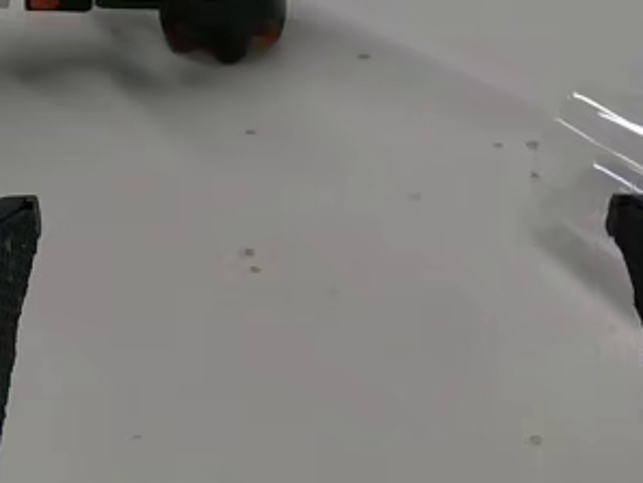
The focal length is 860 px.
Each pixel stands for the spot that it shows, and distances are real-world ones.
The direct distance between the spot at pixel 542,174 and the spot at pixel 143,360 works out to seventeen centimetres.
Between the spot at pixel 169,250 and the spot at pixel 150,451, the distance is eight centimetres.
Of the two, the spot at pixel 377,206 and the spot at pixel 323,20, the farther is the spot at pixel 323,20.
Of the spot at pixel 169,250 and the spot at pixel 150,451, the more remote from the camera is the spot at pixel 169,250.
The distance between the lens and the spot at pixel 529,289 is twenty-eight centimetres.
Of the spot at pixel 143,360 and the spot at pixel 542,174, the one in front from the camera's view is the spot at pixel 143,360.
distance from the spot at pixel 377,206 to the spot at pixel 323,20 is roughly fourteen centimetres
